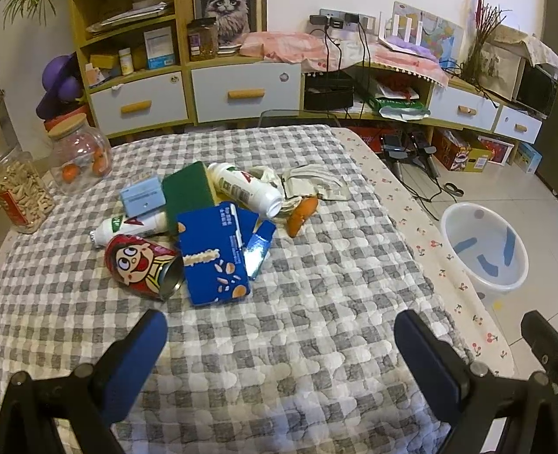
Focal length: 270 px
<question>Next: depth of point (331, 178) minus depth of point (251, 220). Answer in cm. Return JSON.</question>
<answer>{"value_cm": 9.6}</answer>
<question>Camera distance of point (112, 401)? Answer in cm. Return JSON.</question>
<answer>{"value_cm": 5.7}</answer>
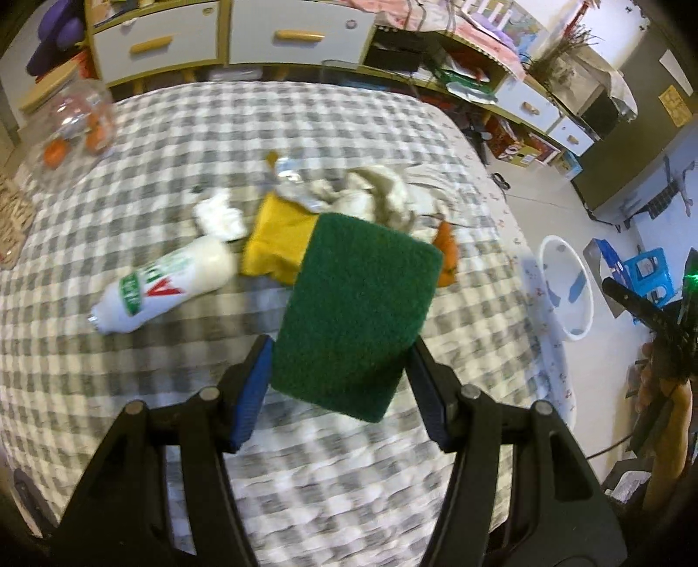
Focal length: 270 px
<question>Next: depth of point (435, 69) minus depth of point (220, 227). Answer in cm. Return JSON.</question>
<answer>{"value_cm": 50.3}</answer>
<question>Camera distance of point (251, 259)? Answer in cm. Return JSON.</question>
<answer>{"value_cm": 18.8}</answer>
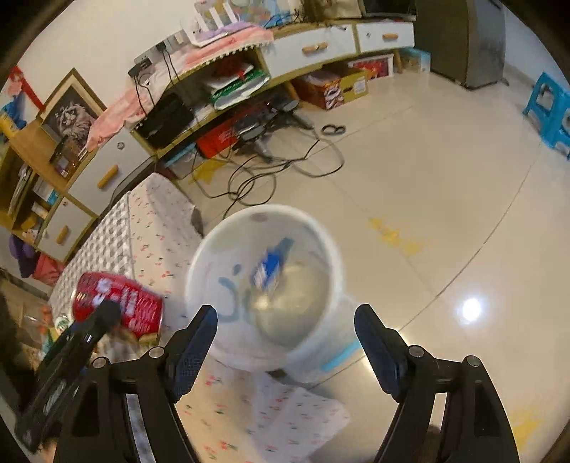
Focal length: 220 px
<question>Next: depth of point (410, 238) minus depth of point (242, 331). Answer in cm. Return JSON.</question>
<answer>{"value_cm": 19.3}</answer>
<question>Camera distance of point (223, 434)? Answer in cm. Return JSON.</question>
<answer>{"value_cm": 15.6}</answer>
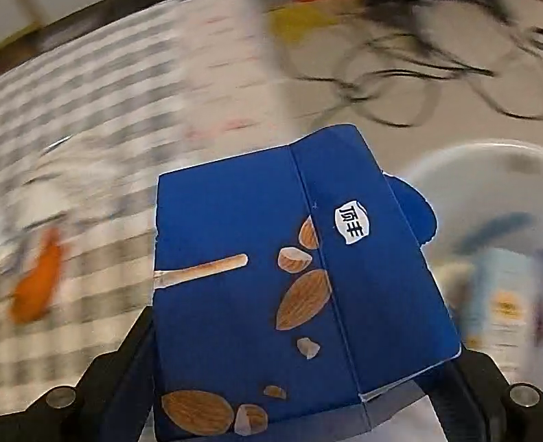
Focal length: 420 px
<question>Next: depth of point (124, 28) minus depth of point (152, 122). Answer in cm. Return JSON.</question>
<answer>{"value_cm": 8.3}</answer>
<question>Camera distance of point (44, 273)? Answer in cm. Return JSON.</question>
<answer>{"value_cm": 25.1}</answer>
